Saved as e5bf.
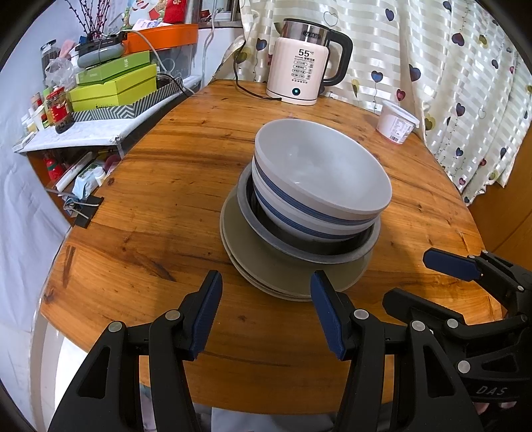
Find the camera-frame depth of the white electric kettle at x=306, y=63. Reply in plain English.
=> Roughly 372 mm.
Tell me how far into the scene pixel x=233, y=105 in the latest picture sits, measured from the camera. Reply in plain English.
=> Approximately 405 mm.
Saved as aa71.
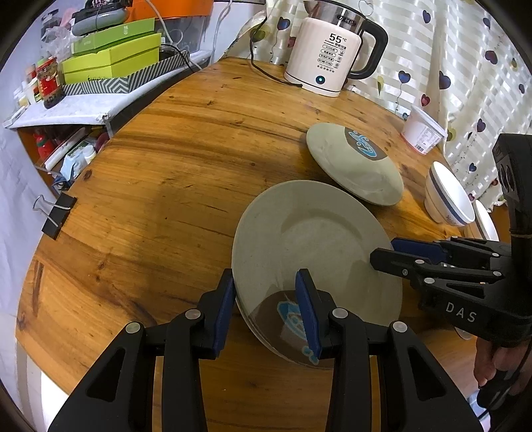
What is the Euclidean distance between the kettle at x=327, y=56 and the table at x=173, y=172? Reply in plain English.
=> Just about 389 mm.
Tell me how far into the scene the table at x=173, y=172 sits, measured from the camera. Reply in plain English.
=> That's 184 mm.
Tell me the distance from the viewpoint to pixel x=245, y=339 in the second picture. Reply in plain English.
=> Looks like 124 mm.
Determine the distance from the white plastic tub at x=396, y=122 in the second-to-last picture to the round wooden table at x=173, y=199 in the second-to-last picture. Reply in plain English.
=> Around 521 mm, point to point.
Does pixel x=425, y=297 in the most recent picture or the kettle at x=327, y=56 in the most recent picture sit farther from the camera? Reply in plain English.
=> The more distant is the kettle at x=327, y=56 in the most recent picture.
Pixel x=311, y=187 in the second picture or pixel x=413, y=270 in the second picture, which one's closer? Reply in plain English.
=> Pixel x=413, y=270 in the second picture is nearer.
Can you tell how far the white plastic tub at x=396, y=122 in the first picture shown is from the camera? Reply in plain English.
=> Roughly 392 mm from the viewpoint.
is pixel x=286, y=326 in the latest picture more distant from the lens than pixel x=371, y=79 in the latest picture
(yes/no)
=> No.
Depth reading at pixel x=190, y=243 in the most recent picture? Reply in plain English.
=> Its depth is about 152 mm.
